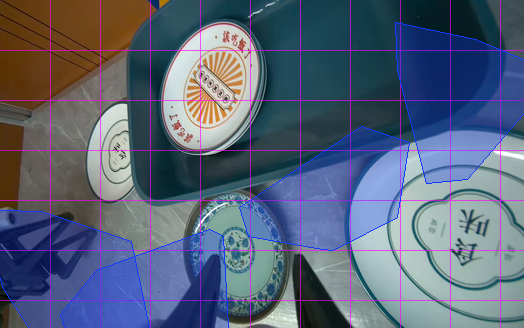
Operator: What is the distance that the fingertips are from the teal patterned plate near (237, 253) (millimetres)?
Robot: About 166 millimetres straight-line.
